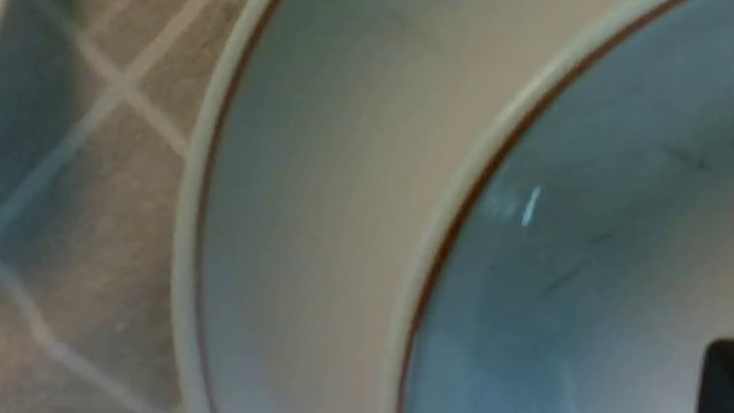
Is point (615, 383) out past 23 centimeters from the camera?
=> No.
How far is point (53, 337) from me, looking through this camera?
=> About 19 centimeters.
distance from camera to point (498, 134)?
=> About 17 centimeters.
Report the depth value at point (54, 48).
=> About 17 centimeters.
Find the real distance, not the image one, between point (54, 48) and point (25, 94).
=> About 1 centimeter.
Tell me if point (113, 200) is beyond 35 centimeters from the camera.
=> No.
Camera distance of point (25, 94)?
=> About 18 centimeters.
